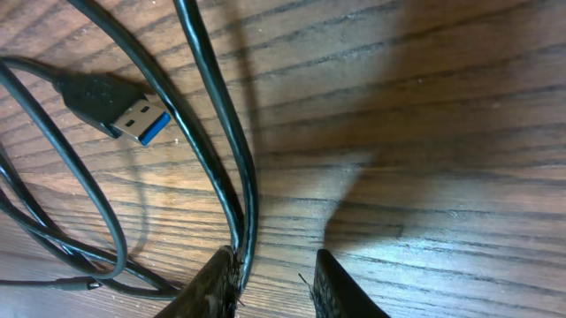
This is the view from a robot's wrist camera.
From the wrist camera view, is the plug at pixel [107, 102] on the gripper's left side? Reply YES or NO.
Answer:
YES.
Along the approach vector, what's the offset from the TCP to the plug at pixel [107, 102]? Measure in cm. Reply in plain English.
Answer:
1.9 centimetres more.
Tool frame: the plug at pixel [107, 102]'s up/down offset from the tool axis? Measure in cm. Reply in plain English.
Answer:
The plug at pixel [107, 102] is 4.9 centimetres up.
